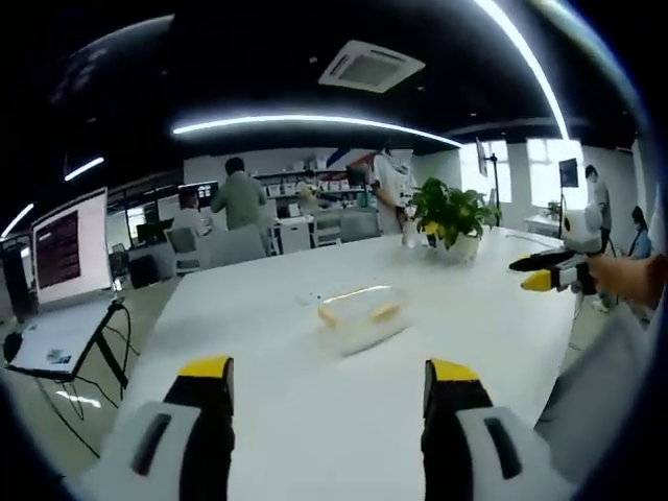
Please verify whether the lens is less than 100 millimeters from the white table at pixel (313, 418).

No

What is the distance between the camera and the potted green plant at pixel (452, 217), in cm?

Maybe 71.5 centimeters.

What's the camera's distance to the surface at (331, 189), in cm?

590.7 centimeters or so.

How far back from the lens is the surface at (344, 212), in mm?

Approximately 3188 millimeters.

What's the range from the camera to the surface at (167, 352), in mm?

Its depth is about 371 millimeters.

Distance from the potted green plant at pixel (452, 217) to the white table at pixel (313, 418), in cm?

About 76.3 centimeters, straight-line.

